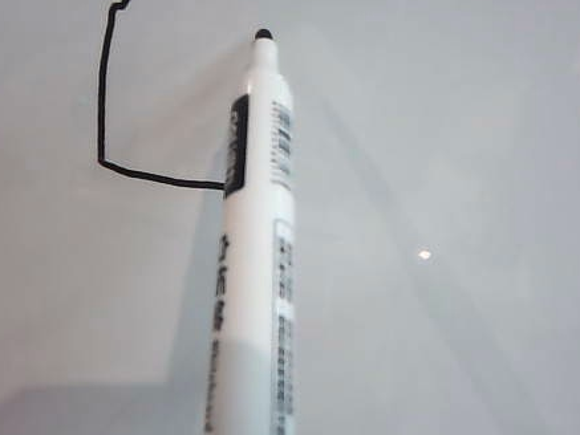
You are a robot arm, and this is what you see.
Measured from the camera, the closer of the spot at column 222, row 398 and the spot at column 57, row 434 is the spot at column 222, row 398.
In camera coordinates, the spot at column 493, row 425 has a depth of 225 millimetres.
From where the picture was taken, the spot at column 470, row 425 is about 227 millimetres away.
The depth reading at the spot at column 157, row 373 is 240 millimetres.
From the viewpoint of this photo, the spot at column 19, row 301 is 241 millimetres away.
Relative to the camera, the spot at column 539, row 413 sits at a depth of 222 millimetres.
